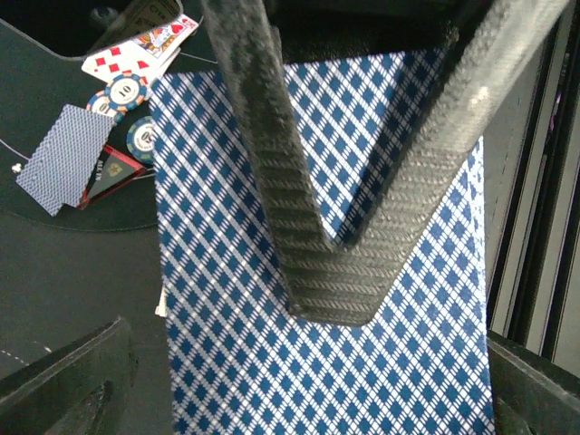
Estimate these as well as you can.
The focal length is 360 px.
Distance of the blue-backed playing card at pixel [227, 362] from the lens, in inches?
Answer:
2.9 inches, roughly.
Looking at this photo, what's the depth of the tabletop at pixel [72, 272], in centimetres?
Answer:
It's roughly 30.4 centimetres from the lens.
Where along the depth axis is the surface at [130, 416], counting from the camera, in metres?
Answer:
The camera is 0.271 metres from the surface at [130, 416].
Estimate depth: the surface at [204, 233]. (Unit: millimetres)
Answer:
About 71 millimetres from the camera.
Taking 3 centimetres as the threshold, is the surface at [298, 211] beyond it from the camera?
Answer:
Yes
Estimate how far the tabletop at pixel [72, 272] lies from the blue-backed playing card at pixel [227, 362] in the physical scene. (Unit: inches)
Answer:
About 11.4 inches apart.
